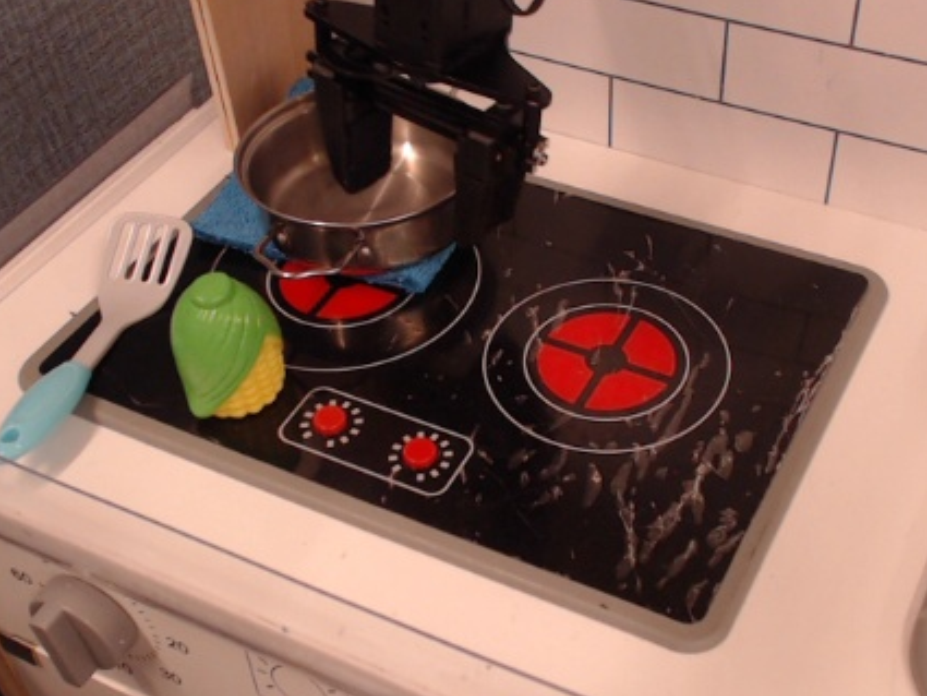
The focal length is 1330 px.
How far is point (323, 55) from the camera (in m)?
0.475
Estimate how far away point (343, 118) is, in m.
0.478
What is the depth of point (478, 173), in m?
0.455
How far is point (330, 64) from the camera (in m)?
0.472
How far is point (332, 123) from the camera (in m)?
0.482
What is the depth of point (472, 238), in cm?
47.8
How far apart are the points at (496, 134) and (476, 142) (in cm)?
0.7
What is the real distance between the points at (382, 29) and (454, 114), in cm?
3.7
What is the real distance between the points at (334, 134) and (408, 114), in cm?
3.2
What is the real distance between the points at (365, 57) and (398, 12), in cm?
4.5
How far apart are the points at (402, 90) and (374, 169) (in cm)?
4.8
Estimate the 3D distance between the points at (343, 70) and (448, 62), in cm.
4.7
